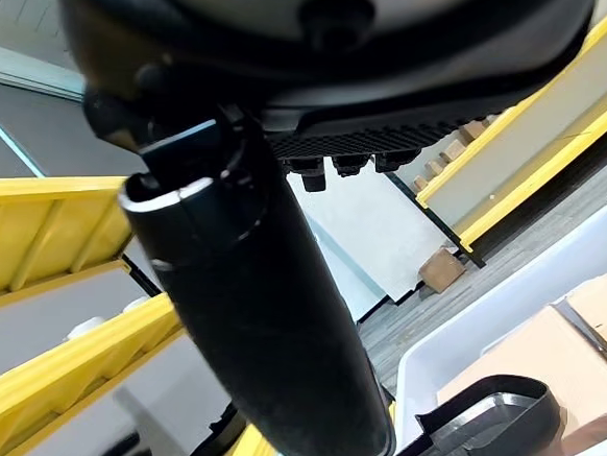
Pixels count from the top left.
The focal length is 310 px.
depth of the spot at (209, 308)
6.4 cm
Compute the depth of the spot at (329, 338) in camera coordinates.
7.3 cm
What depth does the camera see the spot at (573, 247) at?
52.8 cm
